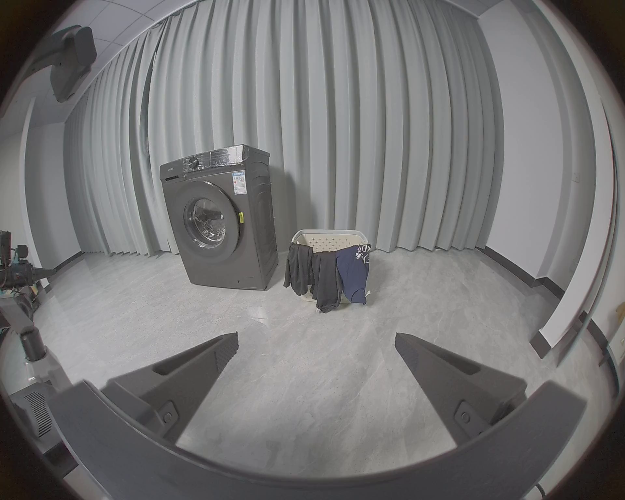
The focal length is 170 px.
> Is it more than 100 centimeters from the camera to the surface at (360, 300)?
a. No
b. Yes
a.
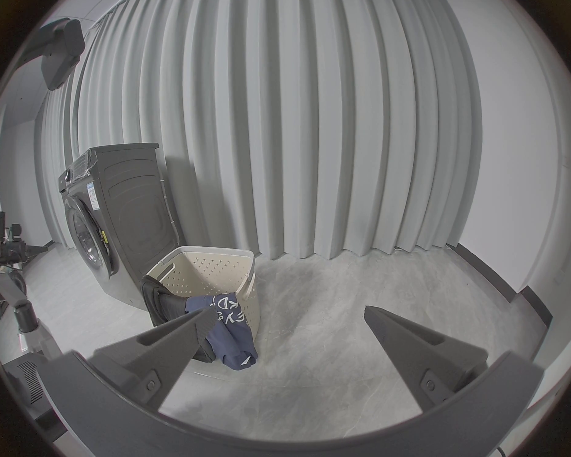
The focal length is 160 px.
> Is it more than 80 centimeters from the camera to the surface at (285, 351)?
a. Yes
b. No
b.
